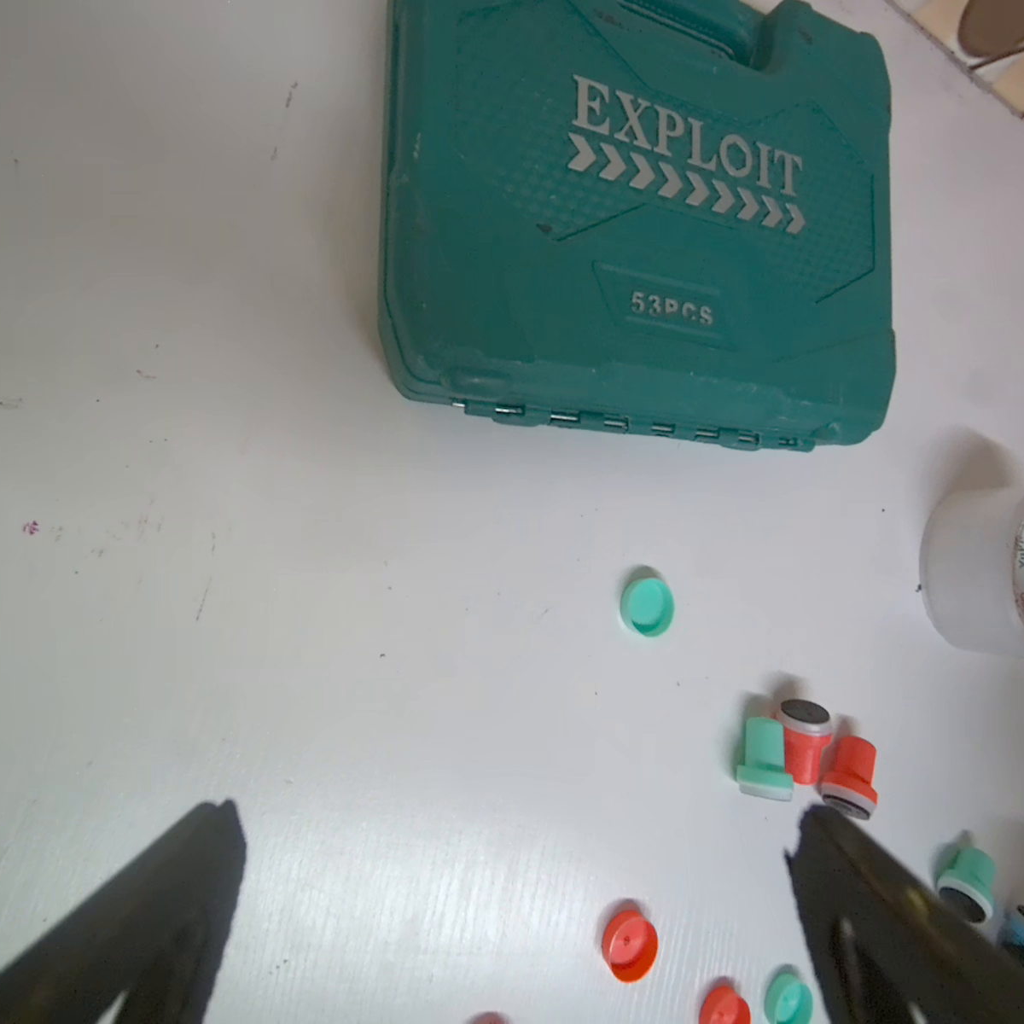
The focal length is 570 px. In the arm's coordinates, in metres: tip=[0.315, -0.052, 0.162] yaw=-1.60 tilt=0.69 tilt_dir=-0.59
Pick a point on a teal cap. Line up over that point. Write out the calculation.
Teal cap: at (648, 599)
Going straight down, the gripper lands at: (367, 679)
Offset right in the image ≈ 0.133 m
Offset up in the image ≈ 0.028 m
Image right, in the arm's axes = (cos(yaw), sin(yaw)) = (cos(-1.60), sin(-1.60)) = (-0.029, -1.000)
Image up, in the arm's axes = (-sin(yaw), cos(yaw)) = (1.000, -0.029)
Move = offset right × image right + offset up × image up = 0.133 × (-0.029, -1.000) + 0.028 × (1.000, -0.029) = (0.024, -0.134) m
New position = tip + move = (0.315, -0.052) + (0.024, -0.134) = (0.339, -0.186) m
Length of the move = √(0.024² + (-0.134)²) = 0.136 m
Lined up to begin with (within 0.02 m)? 0.136 ≥ 0.02, so no
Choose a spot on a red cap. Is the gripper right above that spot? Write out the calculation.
Red cap: at (631, 936)
Going straight down, the gripper lands at: (367, 679)
Offset right in the image ≈ 0.125 m
Offset up in the image ≈ -0.119 m
Image right, in the arm's axes = (cos(yaw), sin(yaw)) = (cos(-1.60), sin(-1.60)) = (-0.029, -1.000)
Image up, in the arm's axes = (-sin(yaw), cos(yaw)) = (1.000, -0.029)
Move = offset right × image right + offset up × image up = 0.125 × (-0.029, -1.000) + (-0.119) × (1.000, -0.029) = (-0.123, -0.122) m
New position = tip + move = (0.315, -0.052) + (-0.123, -0.122) = (0.192, -0.174) m
Length of the move = √((-0.123)² + (-0.122)²) = 0.173 m
Lined up (within 0.02 m)? 0.173 ≥ 0.02, so no
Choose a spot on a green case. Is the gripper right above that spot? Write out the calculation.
Green case: at (636, 268)
Going straight down, the gripper lands at: (367, 679)
Offset right in the image ≈ 0.090 m
Offset up in the image ≈ 0.153 m
Image right, in the arm's axes = (cos(yaw), sin(yaw)) = (cos(-1.60), sin(-1.60)) = (-0.029, -1.000)
Image up, in the arm's axes = (-sin(yaw), cos(yaw)) = (1.000, -0.029)
Move = offset right × image right + offset up × image up = 0.090 × (-0.029, -1.000) + 0.153 × (1.000, -0.029) = (0.150, -0.094) m
New position = tip + move = (0.315, -0.052) + (0.150, -0.094) = (0.465, -0.146) m
Length of the move = √(0.150² + (-0.094)²) = 0.177 m
Lined up (within 0.02 m)? 0.177 ≥ 0.02, so no
